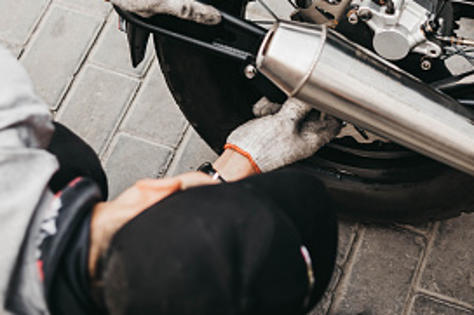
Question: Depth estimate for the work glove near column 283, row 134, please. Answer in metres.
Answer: I'd estimate 1.953 metres.

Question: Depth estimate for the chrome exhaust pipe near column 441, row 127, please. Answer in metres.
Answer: I'd estimate 1.756 metres.

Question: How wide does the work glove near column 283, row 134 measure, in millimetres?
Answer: 101 millimetres

